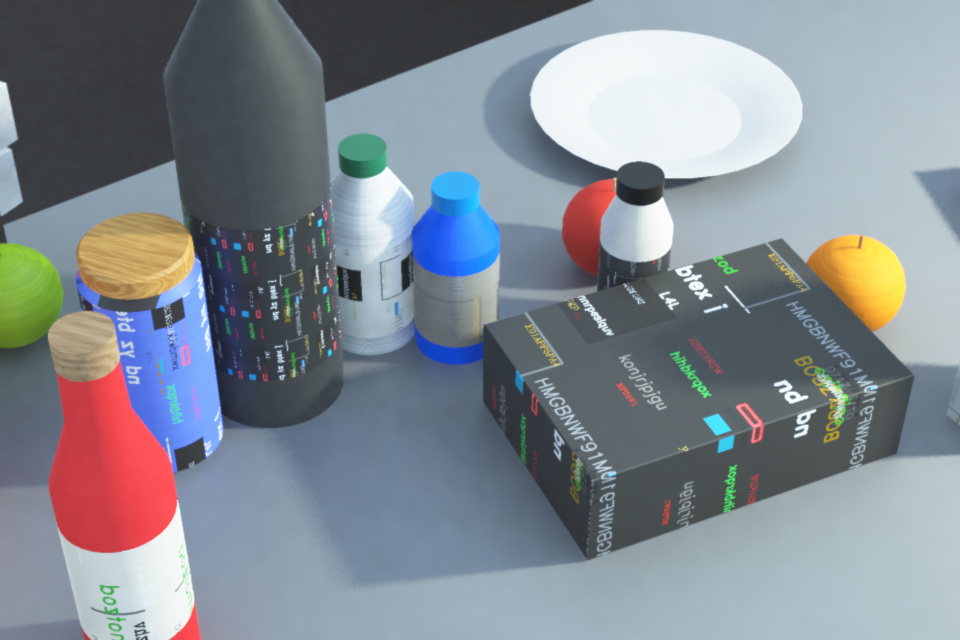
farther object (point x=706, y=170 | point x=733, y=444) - point x=706, y=170
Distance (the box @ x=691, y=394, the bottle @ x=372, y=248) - 221 mm
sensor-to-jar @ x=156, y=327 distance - 932 mm
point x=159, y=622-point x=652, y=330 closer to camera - point x=159, y=622
